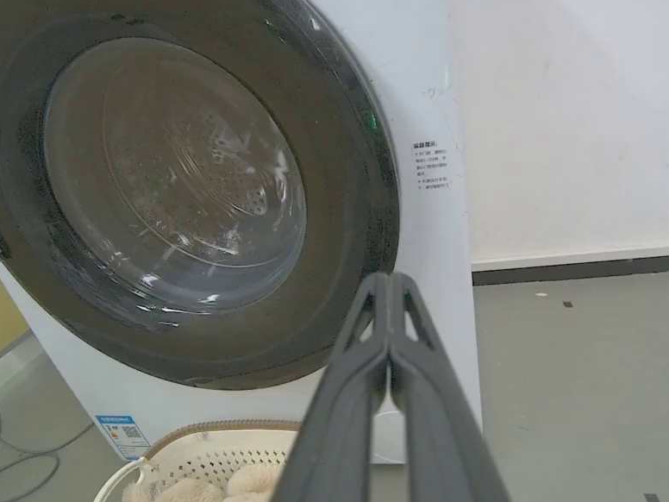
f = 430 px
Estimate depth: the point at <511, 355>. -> 79.5 cm
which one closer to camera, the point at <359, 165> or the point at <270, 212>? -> the point at <359, 165>
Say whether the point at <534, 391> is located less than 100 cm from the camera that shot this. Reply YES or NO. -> YES
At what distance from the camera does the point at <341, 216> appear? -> 40.6 cm
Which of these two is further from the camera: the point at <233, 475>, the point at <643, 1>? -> the point at <643, 1>
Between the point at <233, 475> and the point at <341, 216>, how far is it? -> 42.1 cm
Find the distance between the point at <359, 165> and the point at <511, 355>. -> 60.3 cm
